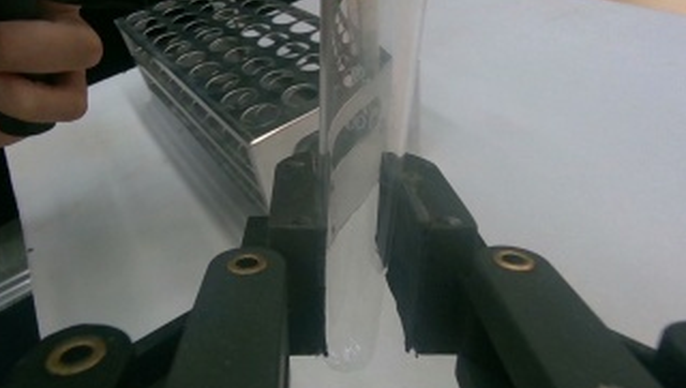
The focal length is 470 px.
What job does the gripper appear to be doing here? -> It seems to be handling a clear glass tube, perhaps moving it to or from a rack.
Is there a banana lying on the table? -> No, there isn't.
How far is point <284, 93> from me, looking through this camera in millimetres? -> 234 millimeters.
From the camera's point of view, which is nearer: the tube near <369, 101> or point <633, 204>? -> The tube near <369, 101>.
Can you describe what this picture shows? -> A black gripper holds a clear test tube above a white table, with a metal rack full of round holes behind it and part of a hand at the left.
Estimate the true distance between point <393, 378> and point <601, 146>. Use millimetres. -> 188 millimeters.
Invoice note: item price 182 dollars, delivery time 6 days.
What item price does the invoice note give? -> 182 dollars
